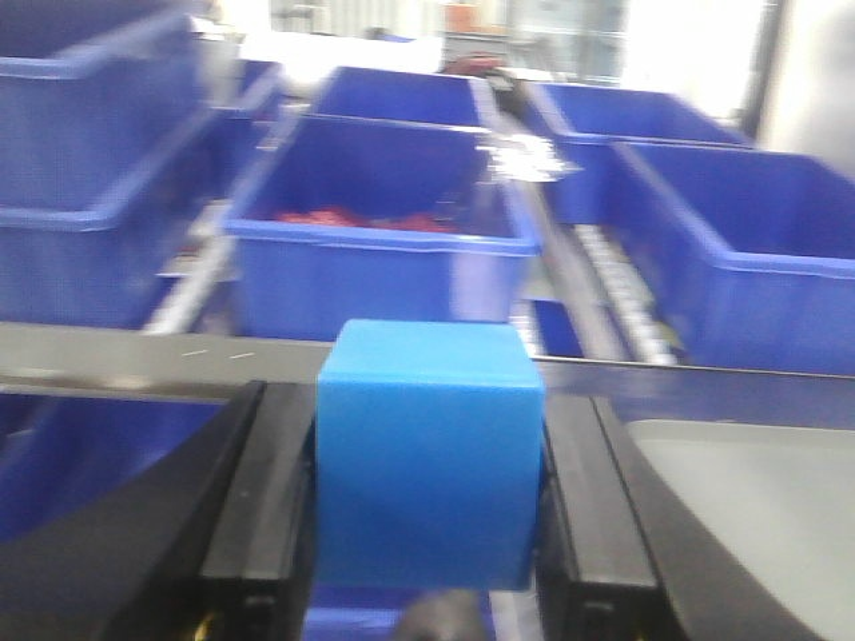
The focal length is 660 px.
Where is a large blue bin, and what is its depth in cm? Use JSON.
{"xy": [310, 277], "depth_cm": 75.6}
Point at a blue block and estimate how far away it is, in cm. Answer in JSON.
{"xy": [432, 406], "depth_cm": 9.8}
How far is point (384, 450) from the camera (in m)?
0.100
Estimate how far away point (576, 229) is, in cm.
121.2
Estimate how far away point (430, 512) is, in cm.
10.8
